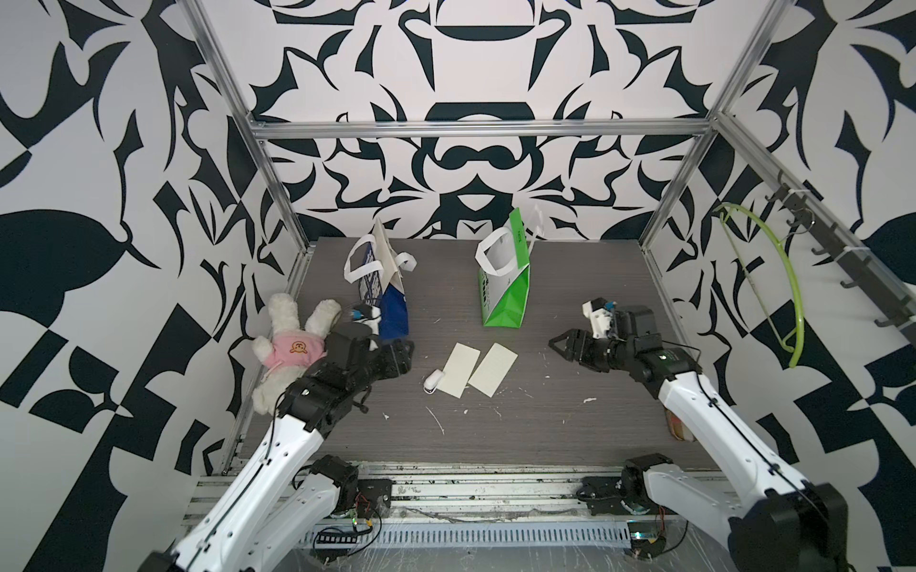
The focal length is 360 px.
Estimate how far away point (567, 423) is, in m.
0.854
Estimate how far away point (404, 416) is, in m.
0.867
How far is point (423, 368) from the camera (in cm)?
94.6
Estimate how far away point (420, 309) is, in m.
1.054
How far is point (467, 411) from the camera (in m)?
0.872
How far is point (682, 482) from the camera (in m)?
0.581
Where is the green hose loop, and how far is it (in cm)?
(785, 344), 71.2 cm
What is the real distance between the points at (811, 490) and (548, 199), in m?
0.899
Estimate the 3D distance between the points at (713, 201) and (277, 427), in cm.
110.0
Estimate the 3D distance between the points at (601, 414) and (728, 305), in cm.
42.2
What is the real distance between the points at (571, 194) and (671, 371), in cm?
71.3
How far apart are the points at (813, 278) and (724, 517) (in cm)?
49.6
